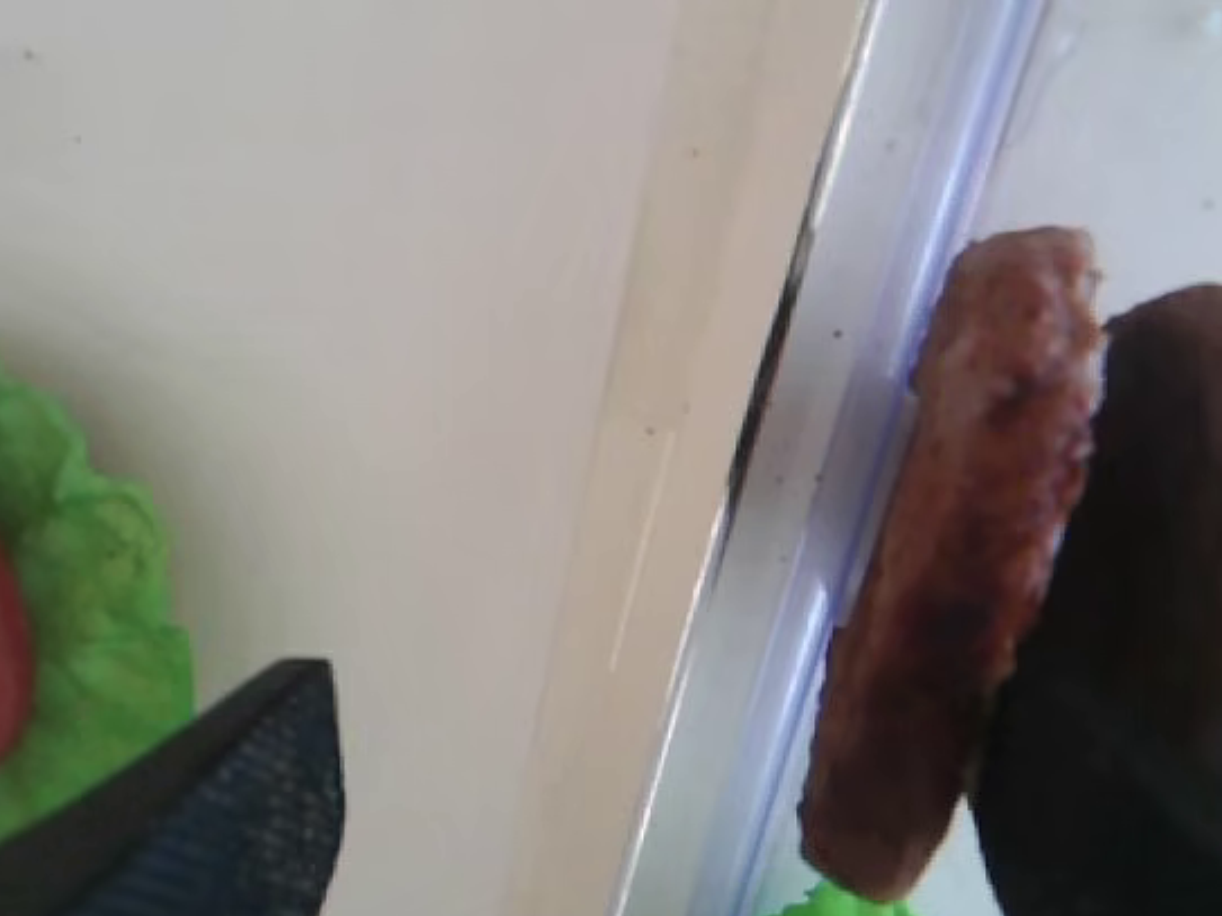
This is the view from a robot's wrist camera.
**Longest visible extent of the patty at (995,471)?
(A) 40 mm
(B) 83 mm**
(B) 83 mm

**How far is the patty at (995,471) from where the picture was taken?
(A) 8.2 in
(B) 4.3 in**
(B) 4.3 in

